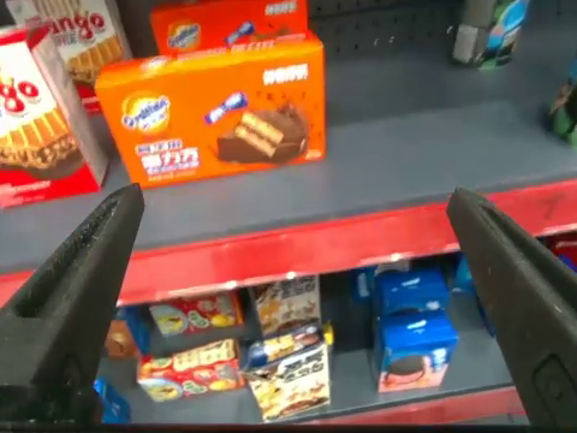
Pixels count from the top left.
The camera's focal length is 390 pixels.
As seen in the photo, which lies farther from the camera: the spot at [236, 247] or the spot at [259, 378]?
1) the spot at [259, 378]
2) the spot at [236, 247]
1
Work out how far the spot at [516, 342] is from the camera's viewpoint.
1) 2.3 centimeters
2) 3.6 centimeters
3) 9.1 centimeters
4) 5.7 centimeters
3
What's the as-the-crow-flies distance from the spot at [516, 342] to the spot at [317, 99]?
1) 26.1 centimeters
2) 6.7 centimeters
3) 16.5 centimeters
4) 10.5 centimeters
1
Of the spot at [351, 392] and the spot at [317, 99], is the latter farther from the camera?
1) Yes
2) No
2
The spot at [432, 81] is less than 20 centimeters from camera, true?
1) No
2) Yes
1
